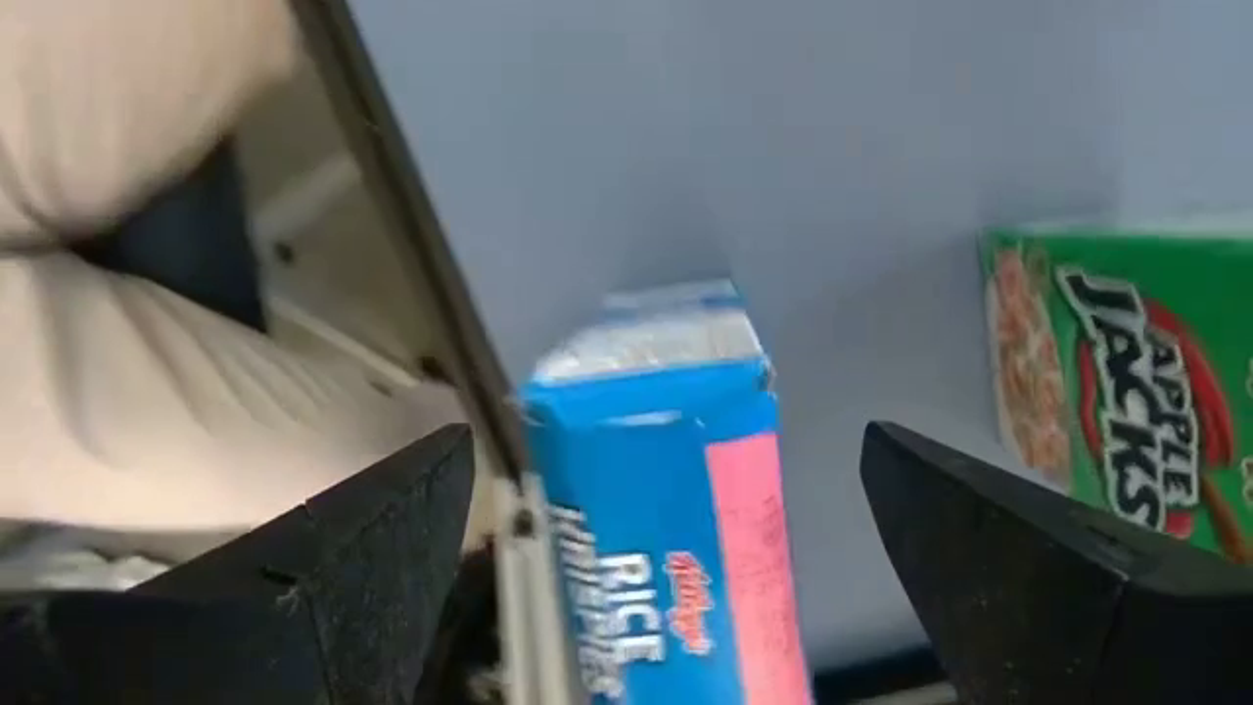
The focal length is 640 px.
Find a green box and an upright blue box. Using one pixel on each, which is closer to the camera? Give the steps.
Green box: pixel (1126, 423), depth ≈ 13.9 cm
Upright blue box: pixel (656, 498), depth ≈ 10.9 cm
Depths: 10.9 < 13.9
Closer: upright blue box
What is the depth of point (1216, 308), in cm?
11.1
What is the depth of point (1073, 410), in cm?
16.1
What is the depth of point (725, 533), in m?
0.108
